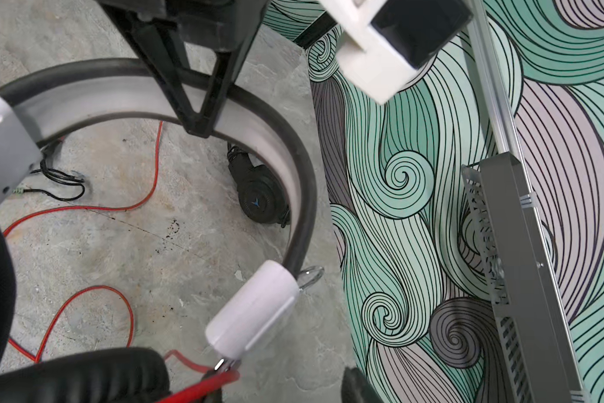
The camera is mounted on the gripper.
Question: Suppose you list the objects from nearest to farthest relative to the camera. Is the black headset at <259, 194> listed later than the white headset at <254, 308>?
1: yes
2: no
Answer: 1: yes

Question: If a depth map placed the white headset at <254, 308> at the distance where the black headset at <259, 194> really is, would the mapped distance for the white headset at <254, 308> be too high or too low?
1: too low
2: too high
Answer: 2: too high

